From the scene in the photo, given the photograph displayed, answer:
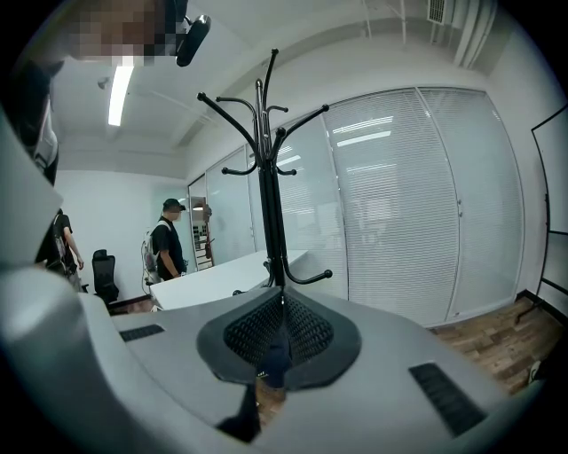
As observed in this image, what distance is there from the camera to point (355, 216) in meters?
1.101

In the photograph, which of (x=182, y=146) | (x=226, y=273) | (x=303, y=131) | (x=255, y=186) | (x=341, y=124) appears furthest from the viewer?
(x=182, y=146)

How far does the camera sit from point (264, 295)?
87mm

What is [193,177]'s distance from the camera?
2.451 m

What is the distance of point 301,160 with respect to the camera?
130.6 centimetres

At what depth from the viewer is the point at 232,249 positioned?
190.3 centimetres

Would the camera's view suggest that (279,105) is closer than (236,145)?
Yes

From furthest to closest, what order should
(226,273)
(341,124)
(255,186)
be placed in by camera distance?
(255,186)
(341,124)
(226,273)

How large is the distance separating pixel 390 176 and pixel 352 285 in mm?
1046

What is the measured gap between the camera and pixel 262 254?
138.4cm

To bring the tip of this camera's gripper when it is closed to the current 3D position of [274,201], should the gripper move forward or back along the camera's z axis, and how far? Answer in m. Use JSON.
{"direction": "forward", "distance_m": 0.229}

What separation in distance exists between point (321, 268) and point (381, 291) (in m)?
0.612

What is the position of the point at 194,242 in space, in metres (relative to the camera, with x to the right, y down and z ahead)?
(-2.067, 0.420, 2.718)

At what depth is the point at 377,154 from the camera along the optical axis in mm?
952

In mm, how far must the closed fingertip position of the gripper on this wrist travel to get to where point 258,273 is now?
737

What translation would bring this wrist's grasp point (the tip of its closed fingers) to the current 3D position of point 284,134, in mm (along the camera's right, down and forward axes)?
(5, -230, 129)

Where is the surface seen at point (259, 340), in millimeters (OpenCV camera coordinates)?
(-16, 74, 69)

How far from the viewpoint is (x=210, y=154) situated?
210.0cm

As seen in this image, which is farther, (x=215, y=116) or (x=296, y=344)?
(x=215, y=116)

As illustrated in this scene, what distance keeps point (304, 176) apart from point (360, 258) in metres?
0.945

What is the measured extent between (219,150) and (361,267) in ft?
8.478

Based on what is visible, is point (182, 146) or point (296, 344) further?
point (182, 146)

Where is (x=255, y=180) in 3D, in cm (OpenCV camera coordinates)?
(-37.4, -54.5, 160.2)

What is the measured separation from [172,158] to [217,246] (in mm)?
2454

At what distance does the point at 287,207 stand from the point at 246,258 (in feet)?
2.206

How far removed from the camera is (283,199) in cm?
143.9

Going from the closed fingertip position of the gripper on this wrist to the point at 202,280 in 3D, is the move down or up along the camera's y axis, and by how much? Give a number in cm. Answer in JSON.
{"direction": "down", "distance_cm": 28.9}
